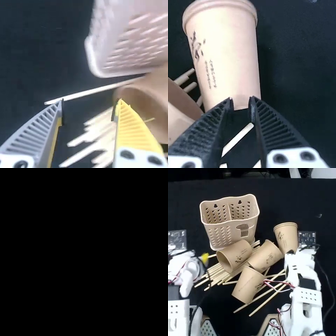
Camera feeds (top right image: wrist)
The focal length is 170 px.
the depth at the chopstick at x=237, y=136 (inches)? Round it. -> 7 inches or so.
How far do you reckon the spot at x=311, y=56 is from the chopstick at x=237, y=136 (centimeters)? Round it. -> Around 13 centimeters.
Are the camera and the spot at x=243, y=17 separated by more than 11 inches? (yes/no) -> No
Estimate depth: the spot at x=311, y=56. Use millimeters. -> The camera is 215 millimeters from the spot at x=311, y=56.
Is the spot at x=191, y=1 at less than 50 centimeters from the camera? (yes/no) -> Yes
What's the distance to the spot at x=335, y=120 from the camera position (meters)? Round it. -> 0.19 meters or so.
